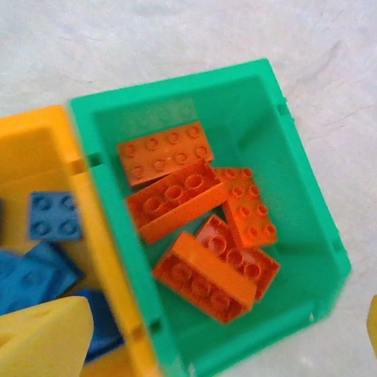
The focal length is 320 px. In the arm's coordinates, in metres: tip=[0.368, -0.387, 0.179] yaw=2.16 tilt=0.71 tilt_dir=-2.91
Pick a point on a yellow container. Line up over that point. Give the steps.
Yellow container: pixel (23, 144)
Spot straight below the gripper: (175, 283)
Gap right in the image ≈ -0.088 m
Gap up in the image ≈ 0.076 m
Image right, in the arm's axes = (cos(yaw), sin(yaw)) = (cos(2.16), sin(2.16)) = (-0.556, 0.831)
Image up, in the arm's axes = (-sin(yaw), cos(yaw)) = (-0.831, -0.556)
Move = gap right × image right + gap up × image up = -0.088 × (-0.556, 0.831) + 0.076 × (-0.831, -0.556) = (-0.014, -0.115) m
Goal = tip + move = (0.368, -0.387) + (-0.014, -0.115) = (0.354, -0.502) m
Distance to move = √((-0.014)² + (-0.115)²) = 0.116 m
Lined up to begin with (within 0.02 m)? 0.116 ≥ 0.02, so no
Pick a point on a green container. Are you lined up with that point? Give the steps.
Green container: pixel (311, 201)
Spot straight below the gripper: (175, 283)
Gap right in the image ≈ 0.073 m
Gap up in the image ≈ 0.048 m
Image right, in the arm's axes = (cos(yaw), sin(yaw)) = (cos(2.16), sin(2.16)) = (-0.556, 0.831)
Image up, in the arm's axes = (-sin(yaw), cos(yaw)) = (-0.831, -0.556)
Move = gap right × image right + gap up × image up = 0.073 × (-0.556, 0.831) + 0.048 × (-0.831, -0.556) = (-0.080, 0.034) m
Goal = tip + move = (0.368, -0.387) + (-0.080, 0.034) = (0.288, -0.353) m
Distance to move = √((-0.080)² + 0.034²) = 0.087 m
Lined up (within 0.02 m)? 0.087 ≥ 0.02, so no
